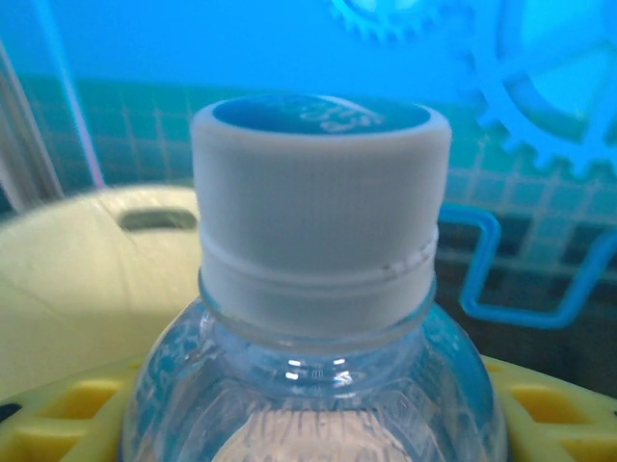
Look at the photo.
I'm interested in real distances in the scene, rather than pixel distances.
[INFO] distance from point (450, 153) to point (1, 174): 50 cm
[INFO] point (450, 153) distance to camera: 37 cm
[INFO] point-to-point distance point (591, 372)–point (129, 346): 61 cm
[INFO] depth at point (566, 223): 39 cm
[INFO] point (129, 346) distance from viewpoint: 47 cm
[INFO] spatial distance point (566, 223) to point (469, 316): 16 cm
